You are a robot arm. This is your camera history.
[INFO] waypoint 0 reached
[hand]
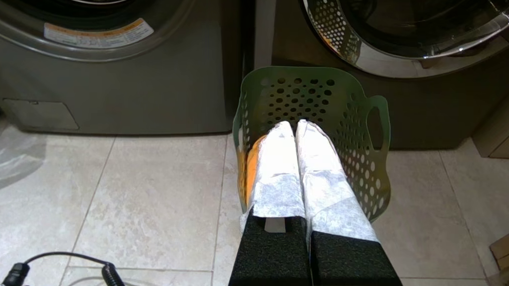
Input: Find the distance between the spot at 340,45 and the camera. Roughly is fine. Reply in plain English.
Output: It's roughly 0.69 meters from the lens.
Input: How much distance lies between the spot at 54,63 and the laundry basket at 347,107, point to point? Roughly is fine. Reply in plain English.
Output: The distance is about 0.70 meters.
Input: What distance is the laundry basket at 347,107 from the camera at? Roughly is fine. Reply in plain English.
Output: Close to 0.78 meters.
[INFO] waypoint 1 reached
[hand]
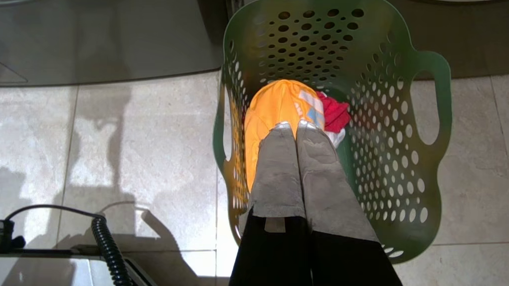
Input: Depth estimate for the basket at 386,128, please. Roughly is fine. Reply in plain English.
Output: Looks like 0.53 meters.
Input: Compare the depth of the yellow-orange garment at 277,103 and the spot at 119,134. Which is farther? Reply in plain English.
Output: the spot at 119,134
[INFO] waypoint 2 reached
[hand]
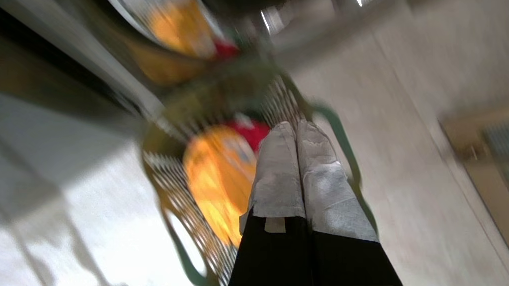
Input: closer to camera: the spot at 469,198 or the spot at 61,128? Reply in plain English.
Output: The spot at 61,128 is closest.
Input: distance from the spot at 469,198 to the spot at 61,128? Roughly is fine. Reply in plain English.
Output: That's roughly 0.94 meters.
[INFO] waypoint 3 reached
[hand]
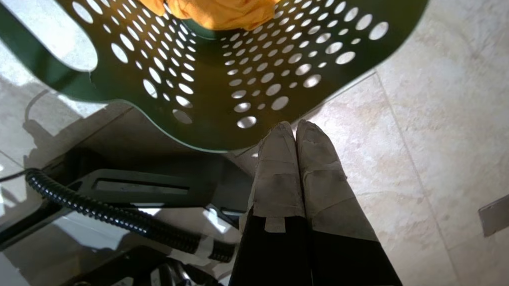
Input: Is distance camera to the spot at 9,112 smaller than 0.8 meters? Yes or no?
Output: Yes
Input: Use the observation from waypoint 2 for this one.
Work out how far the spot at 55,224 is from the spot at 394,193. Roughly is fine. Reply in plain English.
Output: That's roughly 0.84 meters.
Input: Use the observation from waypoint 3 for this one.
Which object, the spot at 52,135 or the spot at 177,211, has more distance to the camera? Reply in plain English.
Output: The spot at 52,135 sits farther back.
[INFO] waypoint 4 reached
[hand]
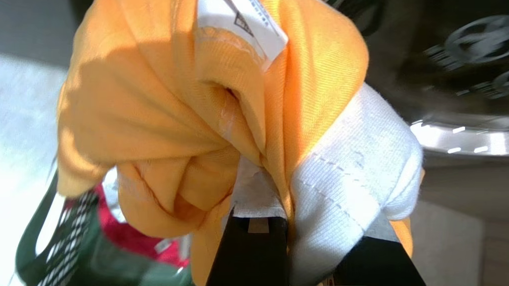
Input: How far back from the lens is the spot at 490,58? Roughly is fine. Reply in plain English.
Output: Estimated at 0.27 meters.
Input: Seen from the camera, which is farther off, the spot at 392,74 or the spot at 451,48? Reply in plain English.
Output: It's the spot at 392,74.
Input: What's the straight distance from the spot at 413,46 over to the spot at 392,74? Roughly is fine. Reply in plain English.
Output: Close to 0.06 meters.
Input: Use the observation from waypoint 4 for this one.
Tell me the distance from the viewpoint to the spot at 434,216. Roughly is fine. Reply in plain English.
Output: Approximately 1.03 meters.
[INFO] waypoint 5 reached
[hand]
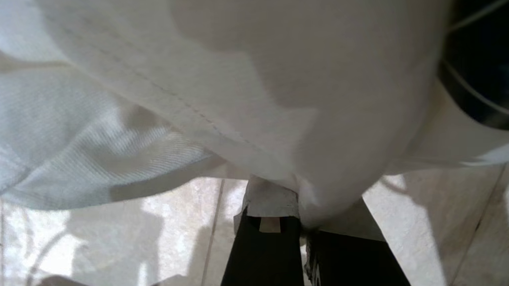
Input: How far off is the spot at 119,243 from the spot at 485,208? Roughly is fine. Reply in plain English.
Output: That's roughly 0.51 meters.
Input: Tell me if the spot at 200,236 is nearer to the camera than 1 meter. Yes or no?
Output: Yes
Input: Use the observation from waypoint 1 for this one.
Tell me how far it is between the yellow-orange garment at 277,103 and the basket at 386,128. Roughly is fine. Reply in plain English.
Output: approx 0.20 meters
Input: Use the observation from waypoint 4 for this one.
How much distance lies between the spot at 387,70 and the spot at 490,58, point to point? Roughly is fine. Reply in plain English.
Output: About 0.09 meters.
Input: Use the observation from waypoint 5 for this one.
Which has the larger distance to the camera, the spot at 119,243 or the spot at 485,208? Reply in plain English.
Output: The spot at 119,243 is deeper.
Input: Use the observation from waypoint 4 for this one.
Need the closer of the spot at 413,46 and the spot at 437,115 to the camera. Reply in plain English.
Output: Looks like the spot at 413,46.
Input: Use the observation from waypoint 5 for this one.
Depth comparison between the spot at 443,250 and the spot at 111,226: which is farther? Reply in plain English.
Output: Looks like the spot at 111,226.
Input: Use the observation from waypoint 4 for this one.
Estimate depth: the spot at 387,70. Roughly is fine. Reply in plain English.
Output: Roughly 0.33 meters from the viewpoint.
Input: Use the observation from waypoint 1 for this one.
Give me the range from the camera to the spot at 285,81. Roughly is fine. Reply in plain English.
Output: The depth is 0.62 meters.
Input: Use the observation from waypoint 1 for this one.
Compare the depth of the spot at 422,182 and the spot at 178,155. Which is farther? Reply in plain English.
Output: My answer is the spot at 178,155.
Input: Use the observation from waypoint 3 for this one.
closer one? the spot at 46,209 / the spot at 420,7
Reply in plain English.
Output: That would be the spot at 420,7.
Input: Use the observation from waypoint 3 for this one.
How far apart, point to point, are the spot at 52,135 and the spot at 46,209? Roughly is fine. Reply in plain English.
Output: ~0.22 meters
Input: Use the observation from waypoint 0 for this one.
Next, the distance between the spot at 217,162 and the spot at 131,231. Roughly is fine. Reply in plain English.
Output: Estimated: 0.29 meters.
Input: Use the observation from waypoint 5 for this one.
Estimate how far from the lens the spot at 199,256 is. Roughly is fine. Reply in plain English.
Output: I'd estimate 0.47 meters.
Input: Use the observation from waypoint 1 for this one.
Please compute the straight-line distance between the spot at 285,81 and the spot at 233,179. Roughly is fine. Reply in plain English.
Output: I'd say 0.25 meters.
